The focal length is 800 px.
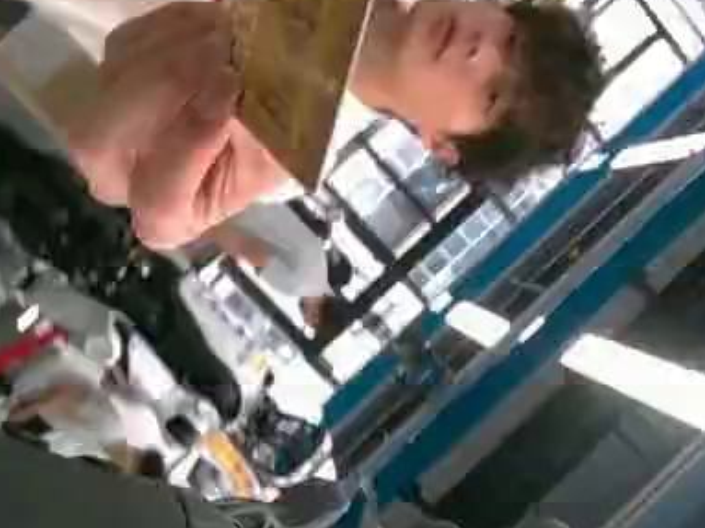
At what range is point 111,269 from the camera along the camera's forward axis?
213.1 cm

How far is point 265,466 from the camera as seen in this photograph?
2.238m

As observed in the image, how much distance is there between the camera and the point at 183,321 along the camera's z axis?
2143mm

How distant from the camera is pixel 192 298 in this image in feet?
7.225

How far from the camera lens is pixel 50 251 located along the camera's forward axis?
2.174m
